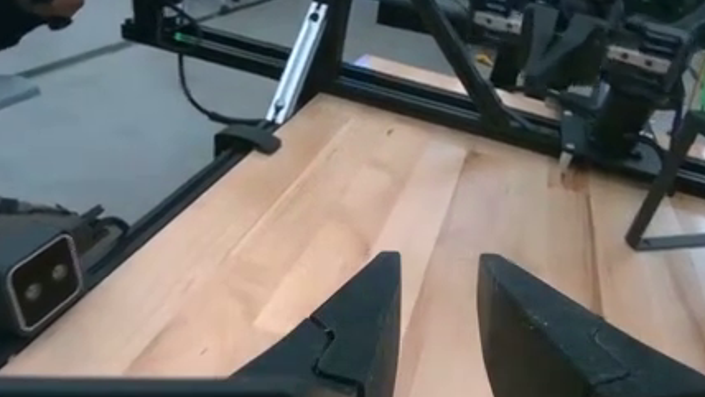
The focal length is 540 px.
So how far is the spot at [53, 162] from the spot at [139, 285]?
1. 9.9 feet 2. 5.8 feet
2
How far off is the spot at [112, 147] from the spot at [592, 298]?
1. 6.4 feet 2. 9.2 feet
1
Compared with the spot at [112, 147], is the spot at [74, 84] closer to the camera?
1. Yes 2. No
2
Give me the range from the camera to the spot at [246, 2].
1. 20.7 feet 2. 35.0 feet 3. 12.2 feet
3
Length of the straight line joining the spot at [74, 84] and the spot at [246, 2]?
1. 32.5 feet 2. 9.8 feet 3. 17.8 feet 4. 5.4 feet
4
